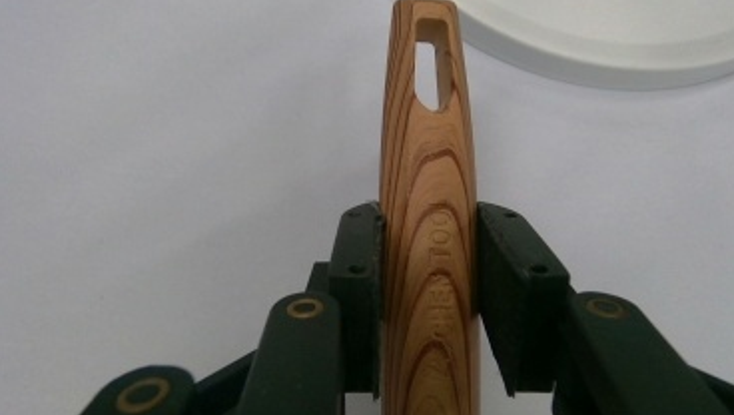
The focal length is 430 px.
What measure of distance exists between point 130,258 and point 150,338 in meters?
0.03

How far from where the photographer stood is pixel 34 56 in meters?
0.16

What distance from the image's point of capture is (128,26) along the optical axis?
164 millimetres

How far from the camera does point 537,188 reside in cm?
14.5

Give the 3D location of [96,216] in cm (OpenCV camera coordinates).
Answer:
(-8.7, 0.3, 14.2)

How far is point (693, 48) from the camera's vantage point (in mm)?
151

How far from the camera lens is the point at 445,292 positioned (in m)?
0.09

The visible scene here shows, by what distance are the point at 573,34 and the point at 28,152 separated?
19.1 cm

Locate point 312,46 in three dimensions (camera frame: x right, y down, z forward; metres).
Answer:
(-0.020, -0.059, 0.161)

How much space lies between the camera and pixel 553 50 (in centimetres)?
14.9

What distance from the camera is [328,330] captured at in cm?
6.5

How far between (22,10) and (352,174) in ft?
0.46

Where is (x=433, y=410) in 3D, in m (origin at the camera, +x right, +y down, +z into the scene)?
(0.013, 0.040, 0.084)

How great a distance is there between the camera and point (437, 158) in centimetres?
9.6

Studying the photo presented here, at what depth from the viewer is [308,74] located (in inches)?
6.21

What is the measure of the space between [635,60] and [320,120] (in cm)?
11.2

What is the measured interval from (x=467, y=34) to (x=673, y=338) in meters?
0.12

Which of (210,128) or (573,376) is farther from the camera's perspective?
(210,128)

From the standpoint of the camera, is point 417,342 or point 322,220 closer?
point 417,342

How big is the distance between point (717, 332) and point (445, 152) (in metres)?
0.11

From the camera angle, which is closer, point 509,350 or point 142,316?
point 509,350

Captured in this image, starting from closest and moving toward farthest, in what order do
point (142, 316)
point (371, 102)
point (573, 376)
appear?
point (573, 376) → point (142, 316) → point (371, 102)

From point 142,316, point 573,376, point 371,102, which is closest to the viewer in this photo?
point 573,376
